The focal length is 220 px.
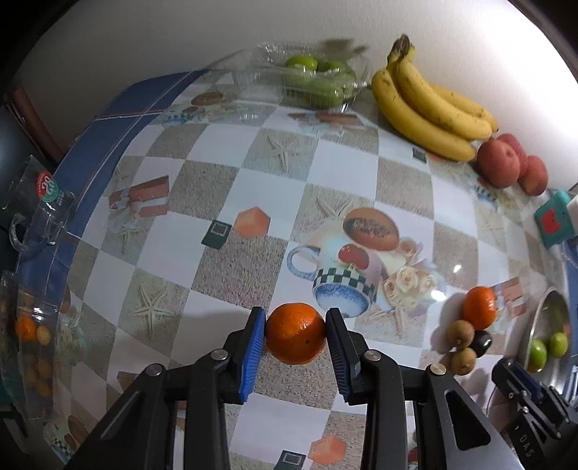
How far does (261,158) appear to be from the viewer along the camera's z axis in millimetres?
209

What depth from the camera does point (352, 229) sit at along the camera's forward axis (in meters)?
0.187

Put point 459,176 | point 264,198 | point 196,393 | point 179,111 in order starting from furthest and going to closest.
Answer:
point 179,111, point 459,176, point 264,198, point 196,393

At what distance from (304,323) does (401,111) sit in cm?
26.2

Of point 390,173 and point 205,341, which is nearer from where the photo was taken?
point 205,341

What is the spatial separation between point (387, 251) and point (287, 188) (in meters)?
0.106

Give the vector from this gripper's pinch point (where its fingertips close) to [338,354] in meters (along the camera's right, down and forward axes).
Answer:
(0.018, 0.004, -0.051)

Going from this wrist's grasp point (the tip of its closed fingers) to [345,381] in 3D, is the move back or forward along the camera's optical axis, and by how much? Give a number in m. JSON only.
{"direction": "back", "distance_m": 0.066}

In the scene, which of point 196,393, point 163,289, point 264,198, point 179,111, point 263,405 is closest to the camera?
point 196,393

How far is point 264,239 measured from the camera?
18.2 centimetres

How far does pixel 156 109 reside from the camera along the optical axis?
0.257 meters

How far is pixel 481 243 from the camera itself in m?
0.184

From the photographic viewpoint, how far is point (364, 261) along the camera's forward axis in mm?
178

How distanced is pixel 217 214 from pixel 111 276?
13.1 cm

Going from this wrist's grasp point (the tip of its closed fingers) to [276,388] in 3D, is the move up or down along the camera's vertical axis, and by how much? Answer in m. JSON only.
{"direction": "down", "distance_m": 0.065}

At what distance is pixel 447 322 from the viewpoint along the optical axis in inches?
6.31

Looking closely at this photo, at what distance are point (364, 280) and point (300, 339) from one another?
87 mm

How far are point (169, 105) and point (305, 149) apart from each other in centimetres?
25.1

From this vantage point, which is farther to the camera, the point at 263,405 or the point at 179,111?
the point at 179,111

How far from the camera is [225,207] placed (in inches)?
7.53

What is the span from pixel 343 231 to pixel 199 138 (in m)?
0.195

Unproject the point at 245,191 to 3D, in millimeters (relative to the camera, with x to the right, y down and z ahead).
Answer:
(-44, -59, 197)

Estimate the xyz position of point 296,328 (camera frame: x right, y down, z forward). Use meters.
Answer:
(0.002, 0.038, 0.109)

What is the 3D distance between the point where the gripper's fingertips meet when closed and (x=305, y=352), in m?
0.028

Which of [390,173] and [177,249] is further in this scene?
[390,173]

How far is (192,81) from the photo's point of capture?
0.286 metres

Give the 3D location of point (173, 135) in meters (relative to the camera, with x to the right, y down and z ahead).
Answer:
(-0.152, -0.151, 0.222)
